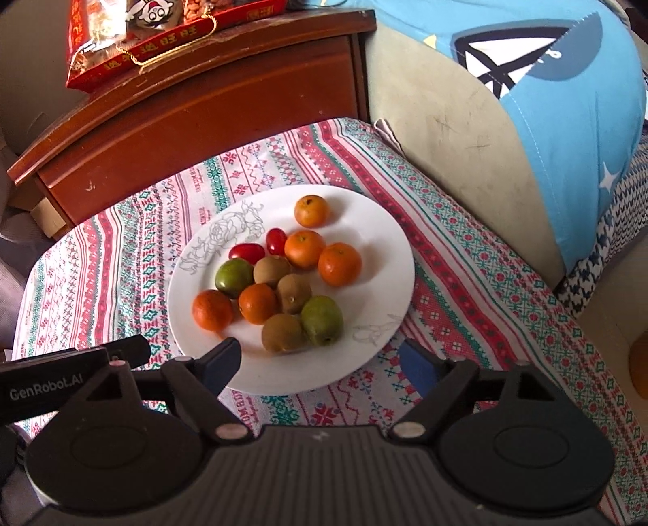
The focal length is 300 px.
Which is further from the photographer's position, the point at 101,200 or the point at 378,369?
the point at 101,200

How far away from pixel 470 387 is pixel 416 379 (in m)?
0.042

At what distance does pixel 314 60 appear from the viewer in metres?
0.297

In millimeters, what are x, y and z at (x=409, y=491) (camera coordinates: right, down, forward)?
(15, 37, 39)

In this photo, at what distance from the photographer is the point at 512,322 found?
0.187 metres

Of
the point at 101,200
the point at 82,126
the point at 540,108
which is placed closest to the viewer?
the point at 540,108

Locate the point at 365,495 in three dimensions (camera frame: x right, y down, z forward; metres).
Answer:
(0.007, 0.037, 0.039)

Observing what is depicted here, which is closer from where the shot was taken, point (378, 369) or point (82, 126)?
point (378, 369)

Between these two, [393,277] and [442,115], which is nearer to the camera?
[393,277]

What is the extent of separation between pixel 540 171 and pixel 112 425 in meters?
0.265

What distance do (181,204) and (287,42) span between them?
225mm

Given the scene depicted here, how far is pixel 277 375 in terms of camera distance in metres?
0.188

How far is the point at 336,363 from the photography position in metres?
0.187

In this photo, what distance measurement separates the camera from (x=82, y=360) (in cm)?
9.3

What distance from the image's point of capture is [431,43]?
0.672ft

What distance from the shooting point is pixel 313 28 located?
0.834 ft

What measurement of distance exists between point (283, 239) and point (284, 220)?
39 mm

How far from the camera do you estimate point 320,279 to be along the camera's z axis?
0.771 feet

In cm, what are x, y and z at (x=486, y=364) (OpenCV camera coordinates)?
(11.2, 6.3, 17.6)

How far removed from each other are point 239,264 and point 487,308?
0.192 meters

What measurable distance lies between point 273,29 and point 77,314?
0.384 metres

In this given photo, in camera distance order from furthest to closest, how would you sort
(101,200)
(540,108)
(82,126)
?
1. (101,200)
2. (82,126)
3. (540,108)

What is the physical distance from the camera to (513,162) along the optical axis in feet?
0.645
